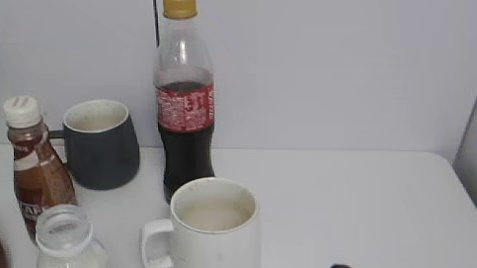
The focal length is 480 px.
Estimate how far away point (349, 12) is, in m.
0.545
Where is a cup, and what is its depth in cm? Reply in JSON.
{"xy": [213, 232], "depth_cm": 41.0}
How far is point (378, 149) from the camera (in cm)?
64.5
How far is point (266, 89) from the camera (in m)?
0.606
